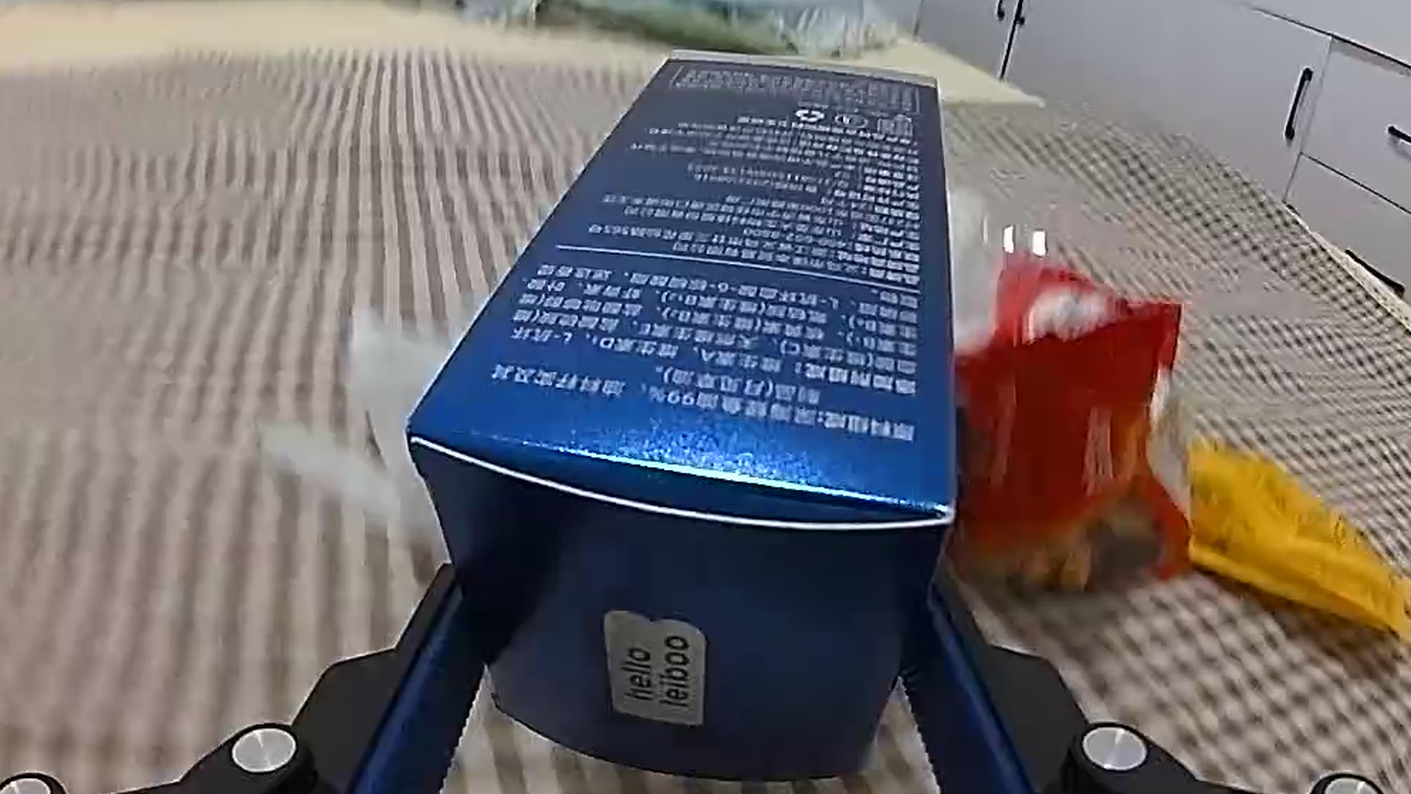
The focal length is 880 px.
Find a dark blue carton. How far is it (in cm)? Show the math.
Position in the image: (683, 448)
Edge pixels: (418, 403), (953, 429)
Span in the image = √((953 − 418)² + (429 − 403)²) = 536 px
Actual span ≈ 6.0 cm
Depth = focal length × actual span / span in the image = 880 × 6.0 / 536 = 9.9 cm
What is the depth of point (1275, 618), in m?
0.253
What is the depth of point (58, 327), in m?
0.284
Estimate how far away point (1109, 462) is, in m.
0.225
